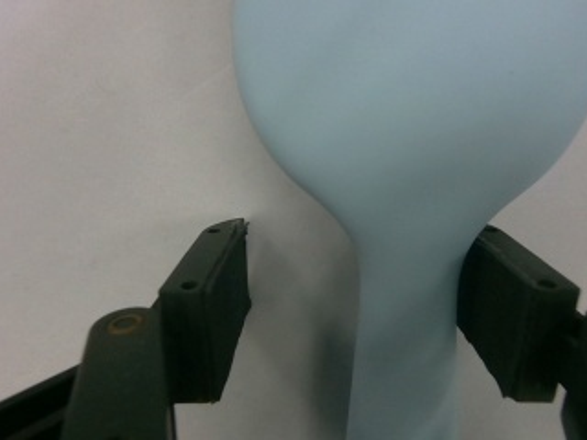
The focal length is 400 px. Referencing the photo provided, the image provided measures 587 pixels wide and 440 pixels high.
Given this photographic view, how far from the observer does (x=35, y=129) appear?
117mm

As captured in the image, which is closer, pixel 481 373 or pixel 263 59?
pixel 263 59

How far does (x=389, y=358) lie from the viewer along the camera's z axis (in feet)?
0.279

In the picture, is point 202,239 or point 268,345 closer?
point 202,239

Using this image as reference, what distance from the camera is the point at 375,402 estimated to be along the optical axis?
0.292ft

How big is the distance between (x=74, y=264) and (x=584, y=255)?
14.8 centimetres

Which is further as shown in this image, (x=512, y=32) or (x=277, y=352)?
(x=277, y=352)

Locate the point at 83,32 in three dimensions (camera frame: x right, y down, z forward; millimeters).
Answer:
(-60, -54, 116)

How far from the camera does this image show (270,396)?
117mm

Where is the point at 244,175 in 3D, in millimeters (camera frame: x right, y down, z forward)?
(-14, -13, 115)

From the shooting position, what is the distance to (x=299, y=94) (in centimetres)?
6.6

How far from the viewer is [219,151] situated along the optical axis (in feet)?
0.378

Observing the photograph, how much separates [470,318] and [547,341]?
0.018 m

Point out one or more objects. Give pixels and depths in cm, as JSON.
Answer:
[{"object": "brush", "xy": [422, 118], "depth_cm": 6.3}]

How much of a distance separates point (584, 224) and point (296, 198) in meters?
0.084

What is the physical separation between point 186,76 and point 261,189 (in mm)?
39

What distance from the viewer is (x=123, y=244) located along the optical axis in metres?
0.117

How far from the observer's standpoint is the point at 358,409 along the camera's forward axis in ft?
0.299
